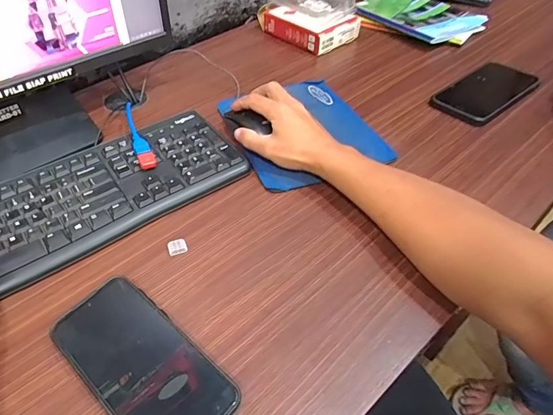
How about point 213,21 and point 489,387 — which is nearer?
point 213,21

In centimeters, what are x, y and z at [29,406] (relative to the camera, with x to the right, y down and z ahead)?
(-19.3, 15.6, 28.9)

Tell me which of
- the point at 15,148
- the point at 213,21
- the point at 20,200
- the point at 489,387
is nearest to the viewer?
the point at 20,200

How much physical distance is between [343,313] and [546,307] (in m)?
0.145

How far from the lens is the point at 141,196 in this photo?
0.425 metres

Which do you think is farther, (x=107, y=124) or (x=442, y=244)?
(x=107, y=124)

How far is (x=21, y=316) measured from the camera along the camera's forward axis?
33.8cm

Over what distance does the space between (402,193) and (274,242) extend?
131 mm

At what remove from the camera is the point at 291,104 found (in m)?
0.479

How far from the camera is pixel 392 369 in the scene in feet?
1.106

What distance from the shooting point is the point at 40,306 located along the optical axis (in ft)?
1.136

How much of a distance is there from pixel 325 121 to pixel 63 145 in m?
0.373

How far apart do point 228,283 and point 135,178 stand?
0.172m

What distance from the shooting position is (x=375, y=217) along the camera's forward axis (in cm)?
40.9

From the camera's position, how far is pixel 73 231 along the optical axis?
1.260 feet

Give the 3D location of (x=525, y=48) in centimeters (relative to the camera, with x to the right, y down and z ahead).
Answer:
(53.3, -34.9, 93.9)

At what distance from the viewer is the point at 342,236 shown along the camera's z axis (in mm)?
424

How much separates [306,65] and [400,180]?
387 mm

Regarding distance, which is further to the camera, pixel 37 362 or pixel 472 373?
pixel 472 373

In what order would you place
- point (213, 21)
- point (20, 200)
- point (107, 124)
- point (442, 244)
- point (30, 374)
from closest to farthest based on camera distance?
point (30, 374) → point (442, 244) → point (20, 200) → point (107, 124) → point (213, 21)

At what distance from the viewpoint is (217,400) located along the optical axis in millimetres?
292

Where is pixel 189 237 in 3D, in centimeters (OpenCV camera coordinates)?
(-9.3, 3.2, 41.0)

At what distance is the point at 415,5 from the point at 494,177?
0.444 m
